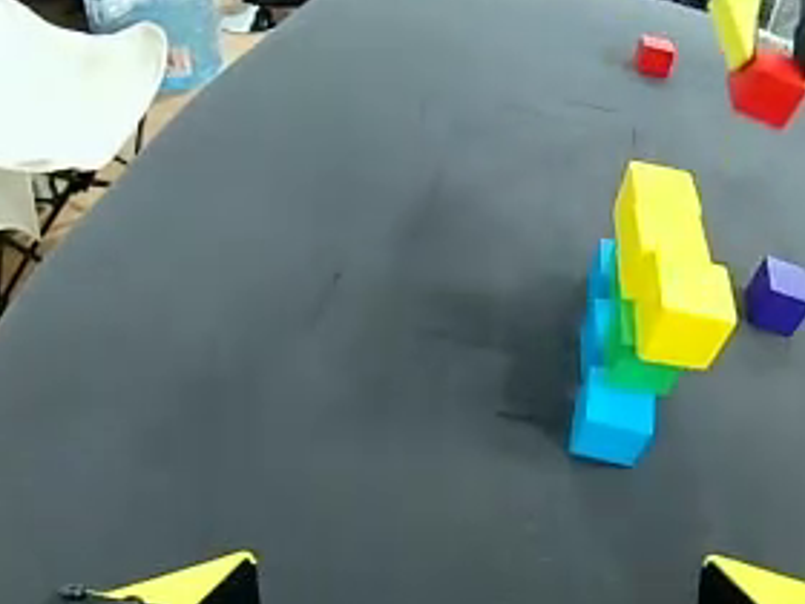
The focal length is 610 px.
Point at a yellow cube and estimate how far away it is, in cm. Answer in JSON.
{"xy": [688, 309], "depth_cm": 21.1}
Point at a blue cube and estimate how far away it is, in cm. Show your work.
Location: (610, 429)
Edges: (575, 409), (653, 429)
Size in the image = √((653 − 575)² + (429 − 409)²) = 81 px
Physical size ≈ 3.5 cm
Depth = focal length × physical size ÷ size in the image = 610 × 3.5 ÷ 81 = 26.4 cm
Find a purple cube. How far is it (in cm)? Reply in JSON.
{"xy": [777, 300], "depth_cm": 31.8}
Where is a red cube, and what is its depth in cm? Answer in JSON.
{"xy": [771, 87], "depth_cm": 24.9}
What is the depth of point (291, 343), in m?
0.291
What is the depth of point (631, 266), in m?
0.245
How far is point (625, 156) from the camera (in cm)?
42.9
